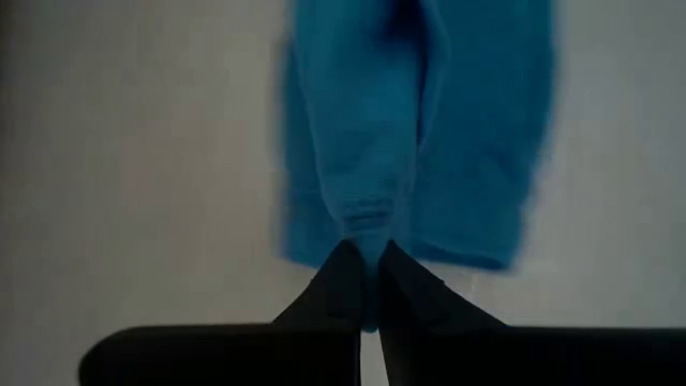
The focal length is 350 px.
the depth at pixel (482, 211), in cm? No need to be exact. About 19 centimetres from the camera.
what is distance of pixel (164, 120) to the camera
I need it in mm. Maybe 203 millimetres.
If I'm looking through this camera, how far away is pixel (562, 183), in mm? Somewhere near 189 millimetres.
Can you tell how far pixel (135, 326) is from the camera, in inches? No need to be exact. Close to 8 inches.
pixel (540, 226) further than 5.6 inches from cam Yep
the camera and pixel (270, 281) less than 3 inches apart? Nope
